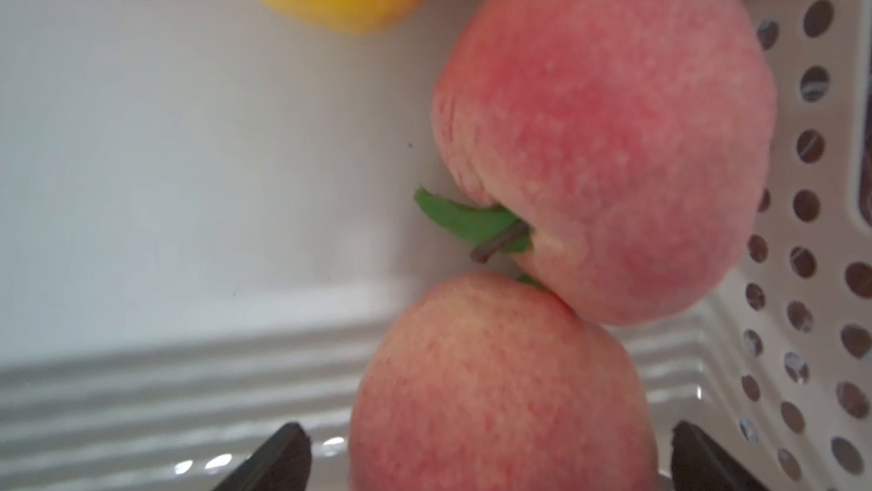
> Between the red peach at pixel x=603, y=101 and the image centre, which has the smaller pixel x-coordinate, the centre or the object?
the centre
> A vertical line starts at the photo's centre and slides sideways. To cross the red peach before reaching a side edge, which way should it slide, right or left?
right
